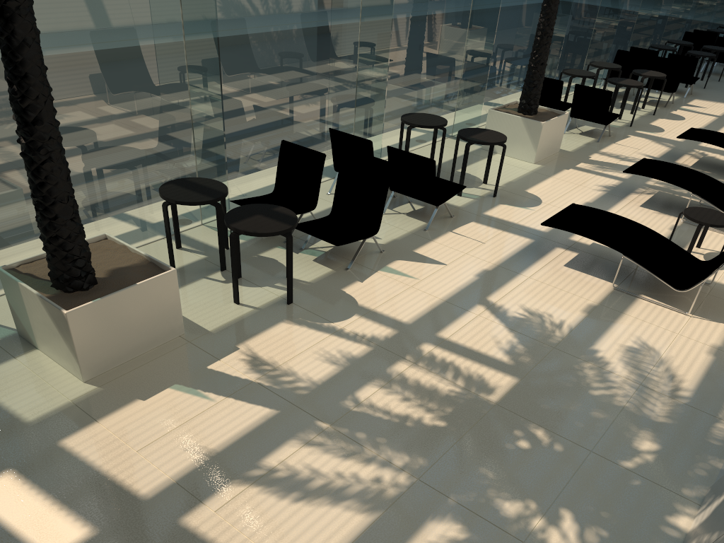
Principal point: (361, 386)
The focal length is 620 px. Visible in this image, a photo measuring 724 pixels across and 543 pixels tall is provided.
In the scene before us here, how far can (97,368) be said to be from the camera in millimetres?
4954

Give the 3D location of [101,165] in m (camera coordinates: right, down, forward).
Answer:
(-2.57, -2.18, 6.07)

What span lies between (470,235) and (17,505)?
229 inches

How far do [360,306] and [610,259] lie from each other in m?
3.34

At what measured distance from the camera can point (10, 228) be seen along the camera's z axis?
5.64 m

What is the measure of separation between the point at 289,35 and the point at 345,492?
5747 millimetres

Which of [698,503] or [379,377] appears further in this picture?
[379,377]

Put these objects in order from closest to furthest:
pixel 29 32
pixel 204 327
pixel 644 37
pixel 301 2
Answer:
1. pixel 29 32
2. pixel 204 327
3. pixel 301 2
4. pixel 644 37

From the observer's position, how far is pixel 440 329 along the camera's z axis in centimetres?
589

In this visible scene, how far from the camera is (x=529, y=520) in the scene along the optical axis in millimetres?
4098

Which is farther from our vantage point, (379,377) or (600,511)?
(379,377)

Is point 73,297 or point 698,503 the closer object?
point 698,503

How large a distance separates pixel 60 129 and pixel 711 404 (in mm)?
6253

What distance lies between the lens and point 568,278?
273 inches

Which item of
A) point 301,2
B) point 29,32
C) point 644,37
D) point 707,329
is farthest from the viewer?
point 644,37

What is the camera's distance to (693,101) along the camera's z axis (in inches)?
582

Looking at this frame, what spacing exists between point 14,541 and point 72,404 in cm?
129

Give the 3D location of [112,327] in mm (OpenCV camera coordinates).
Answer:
(-1983, -464, 4890)

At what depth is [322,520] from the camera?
3.98 meters

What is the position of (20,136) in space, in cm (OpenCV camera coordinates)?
(-230, -168, 415)

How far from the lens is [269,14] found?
686cm

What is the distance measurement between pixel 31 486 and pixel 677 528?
4.29 metres

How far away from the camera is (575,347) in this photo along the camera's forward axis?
5.81 metres
